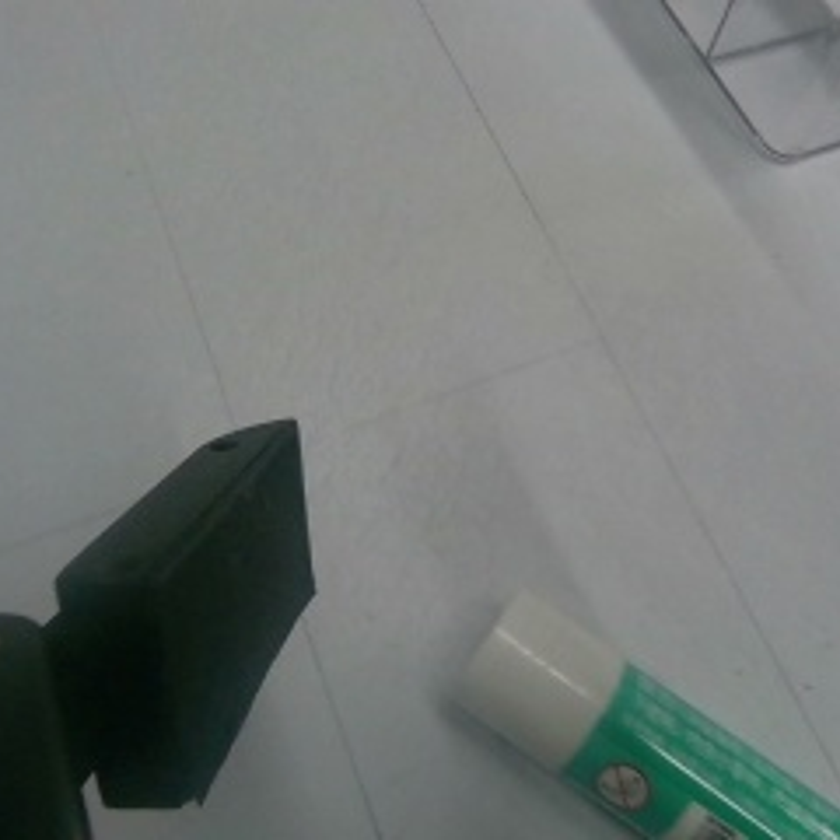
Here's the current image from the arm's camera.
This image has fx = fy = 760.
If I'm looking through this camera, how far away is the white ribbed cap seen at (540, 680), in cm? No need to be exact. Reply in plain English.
From the lens, the white ribbed cap seen at (540, 680) is about 15 cm away.
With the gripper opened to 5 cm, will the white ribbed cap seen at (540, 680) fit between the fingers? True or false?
True
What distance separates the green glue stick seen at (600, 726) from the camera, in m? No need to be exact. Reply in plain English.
In camera coordinates, the green glue stick seen at (600, 726) has a depth of 0.14 m.
